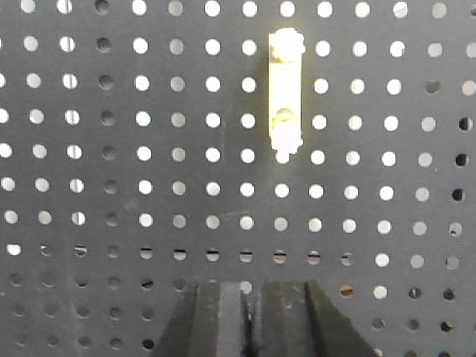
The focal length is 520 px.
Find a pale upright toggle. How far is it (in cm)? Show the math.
Position in the image: (284, 96)
Endpoints: (269, 94), (300, 95)
Size in the image = sqrt((300 - 269)**2 + (95 - 94)**2) = 31 px
Physical size ~ 1.4 cm
Distance = focal length * physical size / size in the image = 520 * 1.4 / 31 = 23.5 cm
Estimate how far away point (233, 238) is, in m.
0.247
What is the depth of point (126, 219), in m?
0.248
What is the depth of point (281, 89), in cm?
22.2
